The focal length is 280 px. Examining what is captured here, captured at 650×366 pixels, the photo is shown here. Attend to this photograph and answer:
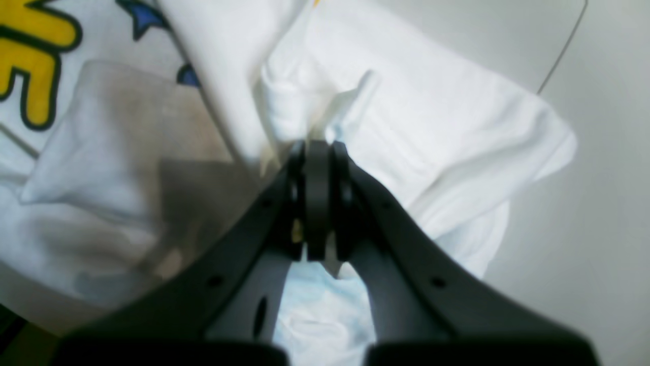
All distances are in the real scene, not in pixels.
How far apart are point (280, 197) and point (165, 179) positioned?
10.7 cm

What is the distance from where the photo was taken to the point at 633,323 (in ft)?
0.820

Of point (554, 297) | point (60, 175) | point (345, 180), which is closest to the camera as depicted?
point (345, 180)

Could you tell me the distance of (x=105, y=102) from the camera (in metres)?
0.151

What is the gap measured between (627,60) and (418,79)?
17.1cm

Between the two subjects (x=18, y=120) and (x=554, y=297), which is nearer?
(x=18, y=120)

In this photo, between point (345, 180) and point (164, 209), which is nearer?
point (345, 180)

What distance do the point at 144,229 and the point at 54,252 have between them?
0.175ft

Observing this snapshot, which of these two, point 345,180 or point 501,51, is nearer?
point 345,180

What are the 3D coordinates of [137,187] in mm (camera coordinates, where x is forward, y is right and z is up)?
(159, -108, -3)

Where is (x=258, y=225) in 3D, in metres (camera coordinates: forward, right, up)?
(0.076, -0.018, -0.011)

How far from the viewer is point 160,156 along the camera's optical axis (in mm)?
159

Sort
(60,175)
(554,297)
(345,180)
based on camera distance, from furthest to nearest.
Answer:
(554,297) → (60,175) → (345,180)

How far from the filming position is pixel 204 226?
163 millimetres

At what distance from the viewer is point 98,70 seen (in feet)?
0.489

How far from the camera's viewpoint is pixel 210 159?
0.155 metres

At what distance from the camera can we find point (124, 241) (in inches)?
6.62

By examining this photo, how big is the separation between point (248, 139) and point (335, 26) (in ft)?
0.265

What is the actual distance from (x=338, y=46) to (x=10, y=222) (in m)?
0.215

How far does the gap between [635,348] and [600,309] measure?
73 mm

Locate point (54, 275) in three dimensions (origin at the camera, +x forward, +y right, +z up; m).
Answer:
(0.163, -0.161, -0.055)

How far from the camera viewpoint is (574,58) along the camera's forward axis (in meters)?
0.189

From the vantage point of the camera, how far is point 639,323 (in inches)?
9.89
